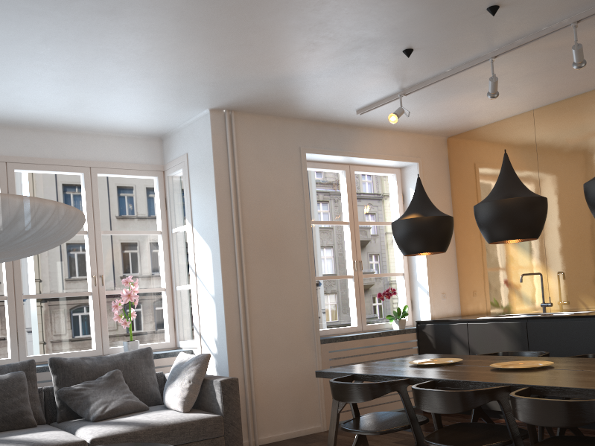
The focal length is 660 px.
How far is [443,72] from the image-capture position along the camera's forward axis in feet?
16.7

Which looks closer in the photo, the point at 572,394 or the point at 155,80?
the point at 572,394

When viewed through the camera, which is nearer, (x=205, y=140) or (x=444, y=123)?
(x=205, y=140)

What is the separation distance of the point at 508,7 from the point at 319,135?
240 centimetres

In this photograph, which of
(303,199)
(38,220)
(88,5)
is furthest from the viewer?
(303,199)

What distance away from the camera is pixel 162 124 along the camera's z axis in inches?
230

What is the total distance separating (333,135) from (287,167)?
65 centimetres

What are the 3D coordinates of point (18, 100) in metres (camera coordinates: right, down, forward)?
(-2.04, -0.89, 4.92)

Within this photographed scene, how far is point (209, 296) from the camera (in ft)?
18.1

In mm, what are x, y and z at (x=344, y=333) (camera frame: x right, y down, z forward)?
(452, 1062, 6282)

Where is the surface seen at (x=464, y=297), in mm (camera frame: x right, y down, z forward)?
(1756, 785, 6905)

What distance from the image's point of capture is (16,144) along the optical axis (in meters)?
5.49

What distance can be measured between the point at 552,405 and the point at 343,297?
189 ft

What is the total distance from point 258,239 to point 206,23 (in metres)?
2.12

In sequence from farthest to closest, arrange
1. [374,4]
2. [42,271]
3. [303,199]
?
[42,271], [303,199], [374,4]

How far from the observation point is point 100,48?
4.13 metres

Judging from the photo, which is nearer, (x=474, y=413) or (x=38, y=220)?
(x=38, y=220)

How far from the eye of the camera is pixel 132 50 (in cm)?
420

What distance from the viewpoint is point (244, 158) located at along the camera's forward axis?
5.63 m

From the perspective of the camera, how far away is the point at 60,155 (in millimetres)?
5690

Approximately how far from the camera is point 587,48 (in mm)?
4807

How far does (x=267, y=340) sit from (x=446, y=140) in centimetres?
310

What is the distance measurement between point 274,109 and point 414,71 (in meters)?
1.26
